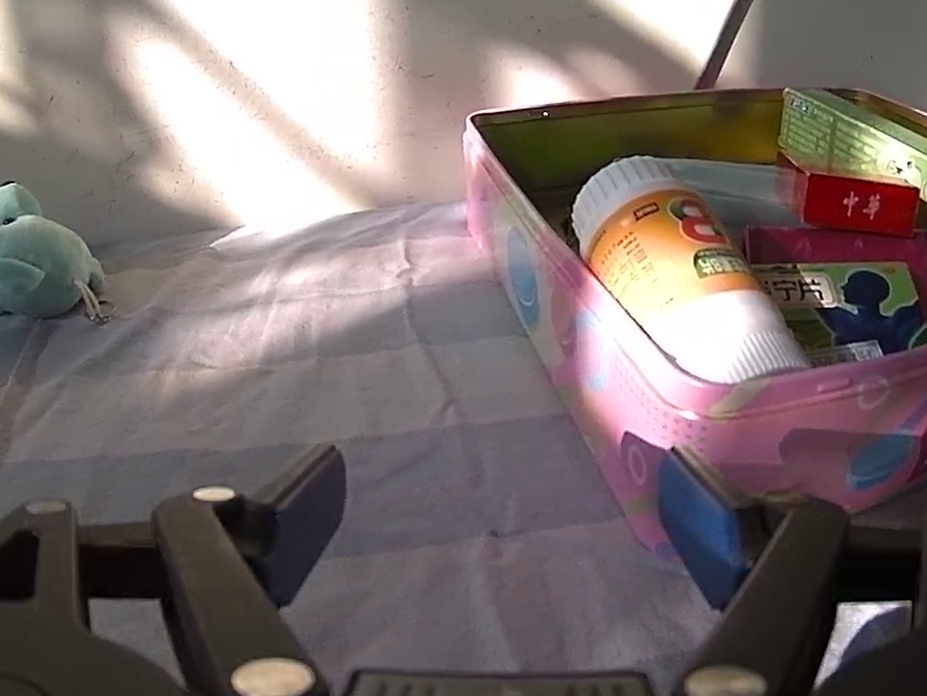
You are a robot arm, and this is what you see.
In an unmirrored copy of the camera image, which side of the smooth plastic pill bottle at pixel (672,269) would the fuzzy teal plush toy appear on: right or left?
Left
From the camera's viewpoint, on which side of the fuzzy teal plush toy is the smooth plastic pill bottle at pixel (672,269) located: left or right?
Right
Would cropping away the right half of the photo leave the part of the rigid pink biscuit tin at pixel (724,403) in it?
No
